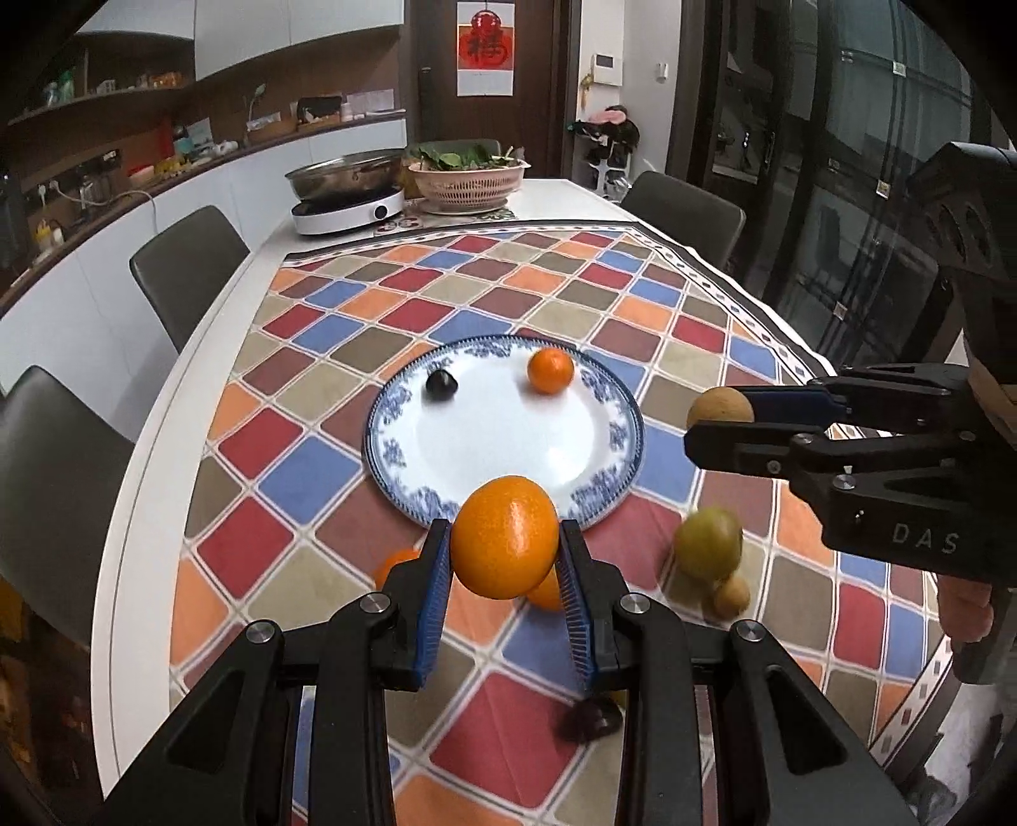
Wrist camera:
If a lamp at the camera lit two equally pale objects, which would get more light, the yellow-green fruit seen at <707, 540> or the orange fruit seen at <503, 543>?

the orange fruit

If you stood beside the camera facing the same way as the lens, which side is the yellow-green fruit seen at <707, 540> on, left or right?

right

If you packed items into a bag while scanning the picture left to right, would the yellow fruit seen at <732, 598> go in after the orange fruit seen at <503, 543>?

yes

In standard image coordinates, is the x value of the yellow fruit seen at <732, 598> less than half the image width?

no

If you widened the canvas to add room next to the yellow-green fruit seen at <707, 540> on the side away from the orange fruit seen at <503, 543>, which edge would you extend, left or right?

right

